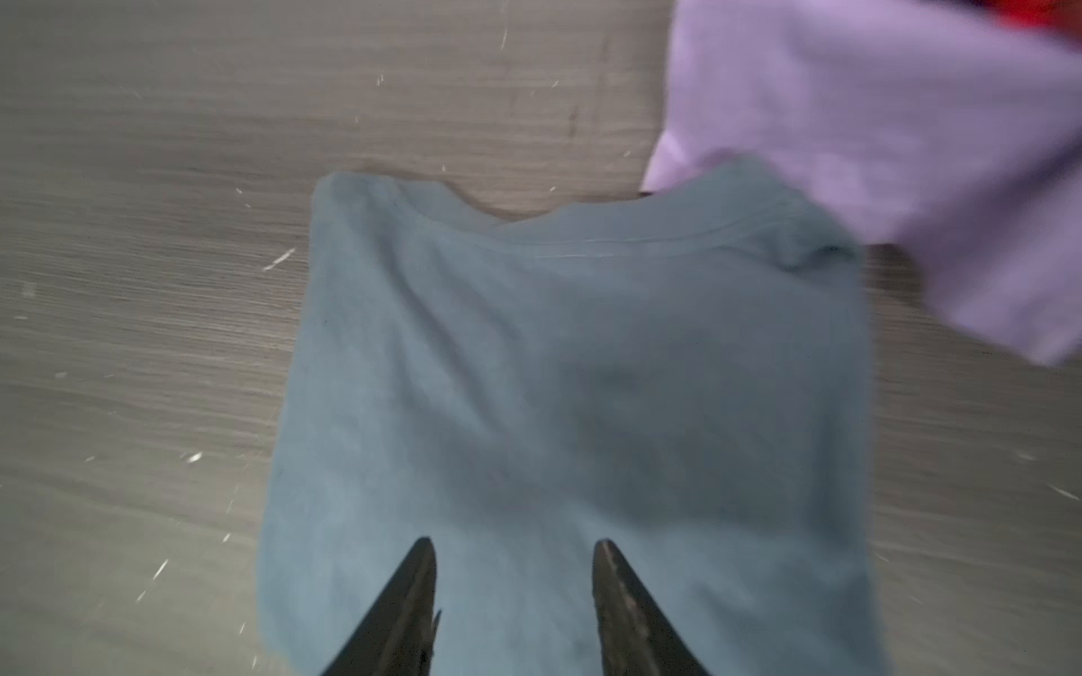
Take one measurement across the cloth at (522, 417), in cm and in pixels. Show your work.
Real size ≈ 29.0 cm
Opposite edges: (280, 417), (868, 417)
Size in the image = 868 - 280 = 588 px
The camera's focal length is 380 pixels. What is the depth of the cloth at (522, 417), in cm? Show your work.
Distance from the camera = focal length · real size / size in the image = 380 · 29.0 / 588 = 18.7 cm
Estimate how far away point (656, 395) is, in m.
0.183
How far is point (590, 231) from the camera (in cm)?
20.1
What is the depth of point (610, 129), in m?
0.210
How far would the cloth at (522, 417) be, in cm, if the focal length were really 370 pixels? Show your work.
Distance from the camera = focal length · real size / size in the image = 370 · 29.0 / 588 = 18.2 cm
